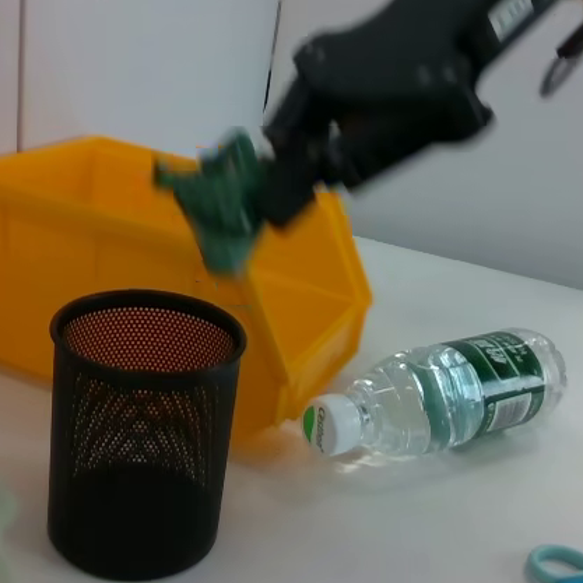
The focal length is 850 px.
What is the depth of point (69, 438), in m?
0.353
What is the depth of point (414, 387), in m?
0.464
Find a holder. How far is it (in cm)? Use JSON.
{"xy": [146, 432], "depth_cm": 34.3}
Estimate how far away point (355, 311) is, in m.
0.523
